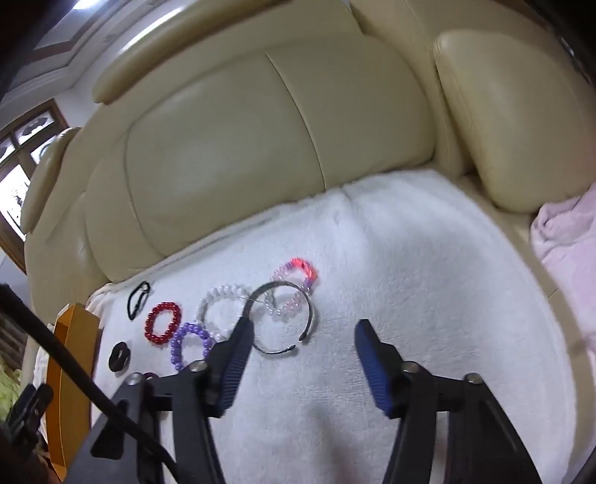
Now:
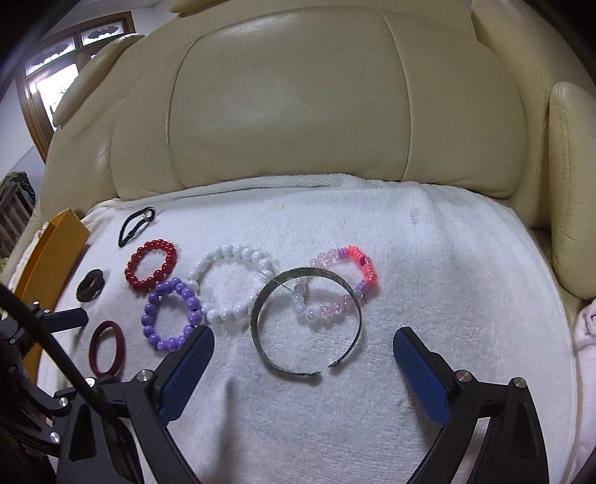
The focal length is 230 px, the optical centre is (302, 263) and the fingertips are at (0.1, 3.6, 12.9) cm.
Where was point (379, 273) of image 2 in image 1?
[317, 269]
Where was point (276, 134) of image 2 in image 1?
[218, 195]
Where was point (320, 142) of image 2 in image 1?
[252, 188]
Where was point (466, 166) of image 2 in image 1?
[374, 155]
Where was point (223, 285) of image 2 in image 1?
[219, 316]
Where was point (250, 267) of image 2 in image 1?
[233, 297]
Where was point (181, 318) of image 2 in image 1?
[198, 349]
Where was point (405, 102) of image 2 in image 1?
[304, 130]
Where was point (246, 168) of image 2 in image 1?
[206, 227]
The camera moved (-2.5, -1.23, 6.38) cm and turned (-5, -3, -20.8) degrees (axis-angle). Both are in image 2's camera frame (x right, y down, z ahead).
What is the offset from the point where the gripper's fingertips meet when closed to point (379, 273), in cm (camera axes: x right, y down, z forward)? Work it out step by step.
In image 1: (317, 269)
Lens distortion: small
Corrected for the turn = (317, 269) rotated by (5, 3, 20.8) degrees = (329, 256)
Parallax in x = 329 - 379 = -50 px
Pixels from centre = 329 - 302 = 27 px
Depth = (focal length * move right - pixels from centre * move ahead) / parallax = (230 * (-2.5) - 27 * 6.38) / (-50) = (-575 - 172.26) / (-50) = -747.26 / (-50) = 14.9 cm
Right of the camera ~ 5.2 cm
Down from the camera ~ 0.7 cm
Offset = (right, down, depth) - fingertips = (5.2, 0.7, 14.9) - (0.1, 3.6, 12.9) = (5.1, -2.9, 2.0) cm
Between the fingers? no
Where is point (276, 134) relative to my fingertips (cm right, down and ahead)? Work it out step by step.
In image 1: (218, 195)
Lens distortion: too large to triangulate
Depth by eye ~ 20.5 cm
Right of the camera ~ -2.6 cm
Down from the camera ~ -13.0 cm
Offset = (right, down, depth) - fingertips = (-2.6, -13.0, 20.5) - (0.1, 3.6, 12.9) = (-2.7, -16.6, 7.6) cm
Between the fingers? no
